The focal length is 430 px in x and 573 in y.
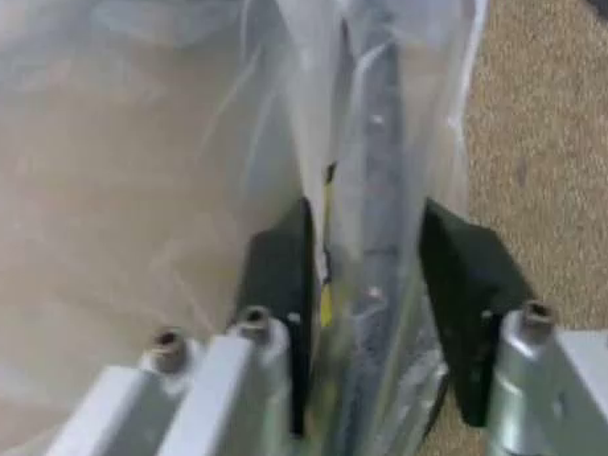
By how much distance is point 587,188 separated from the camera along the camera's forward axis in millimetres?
295

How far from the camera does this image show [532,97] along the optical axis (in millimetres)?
324

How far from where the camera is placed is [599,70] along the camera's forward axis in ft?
1.000

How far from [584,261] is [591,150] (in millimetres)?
62

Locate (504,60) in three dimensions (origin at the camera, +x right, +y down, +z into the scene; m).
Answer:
(0.163, -0.102, 0.339)

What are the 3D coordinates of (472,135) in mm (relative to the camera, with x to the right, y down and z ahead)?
(136, -56, 339)

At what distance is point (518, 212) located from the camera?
0.312 m

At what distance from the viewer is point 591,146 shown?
0.980 ft

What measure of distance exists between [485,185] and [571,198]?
0.194ft

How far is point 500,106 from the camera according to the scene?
1.095ft

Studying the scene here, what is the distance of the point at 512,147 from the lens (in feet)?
1.062

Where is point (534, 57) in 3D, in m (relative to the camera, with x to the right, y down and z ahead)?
(0.182, -0.101, 0.328)

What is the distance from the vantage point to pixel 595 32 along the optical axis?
311mm

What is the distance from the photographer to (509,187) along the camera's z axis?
0.319 meters
